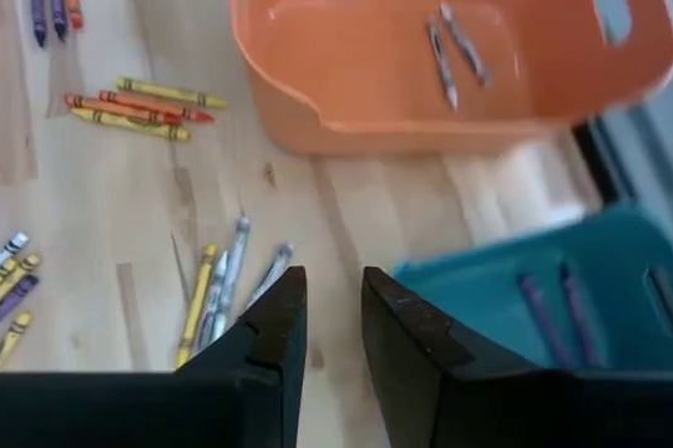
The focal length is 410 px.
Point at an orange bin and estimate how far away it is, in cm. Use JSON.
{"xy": [348, 87], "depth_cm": 34.9}
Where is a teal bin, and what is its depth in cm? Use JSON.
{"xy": [622, 325], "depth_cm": 29.7}
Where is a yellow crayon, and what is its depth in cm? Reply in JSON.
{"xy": [128, 85], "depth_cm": 32.7}
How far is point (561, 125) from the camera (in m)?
0.274
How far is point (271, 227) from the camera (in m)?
0.316
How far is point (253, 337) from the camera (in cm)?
6.8
